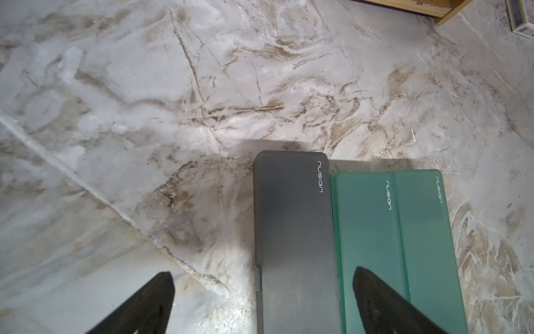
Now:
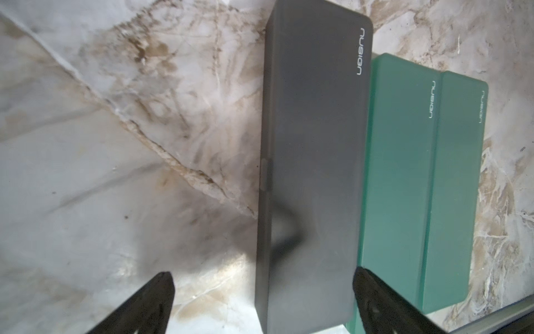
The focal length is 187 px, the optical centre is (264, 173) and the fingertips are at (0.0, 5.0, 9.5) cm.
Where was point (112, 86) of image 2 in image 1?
[153, 226]
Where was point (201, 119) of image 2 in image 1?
[210, 236]
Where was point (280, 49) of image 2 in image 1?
[260, 190]
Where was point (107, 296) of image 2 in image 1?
out of view
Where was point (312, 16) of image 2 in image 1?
[280, 163]
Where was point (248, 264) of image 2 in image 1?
out of view
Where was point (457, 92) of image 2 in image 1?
[411, 184]
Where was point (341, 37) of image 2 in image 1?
[303, 171]
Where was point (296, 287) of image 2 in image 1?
out of view
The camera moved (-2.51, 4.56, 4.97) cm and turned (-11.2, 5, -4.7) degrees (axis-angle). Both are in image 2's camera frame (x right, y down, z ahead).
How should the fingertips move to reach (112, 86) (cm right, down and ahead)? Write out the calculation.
Same point in image 1: (153, 226)
Lens distortion: small, but non-square pixels can throw off triangulation
Estimated depth ≈ 9.9 cm
Right of the camera ≈ -8.0 cm
Down from the camera ≈ -4.3 cm
Offset = (right, down, depth) − fingertips = (-8.0, -4.3, 9.9) − (0.0, 5.0, 9.5) = (-8.0, -9.3, 0.4) cm
Between the fingers? no
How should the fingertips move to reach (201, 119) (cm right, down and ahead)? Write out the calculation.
Same point in image 1: (210, 236)
Lens distortion: small, but non-square pixels can throw off triangulation
Estimated depth ≈ 11.5 cm
Right of the camera ≈ -3.8 cm
Down from the camera ≈ -3.1 cm
Offset = (right, down, depth) − fingertips = (-3.8, -3.1, 11.5) − (0.0, 5.0, 9.5) = (-3.8, -8.1, 2.0) cm
Between the fingers? no
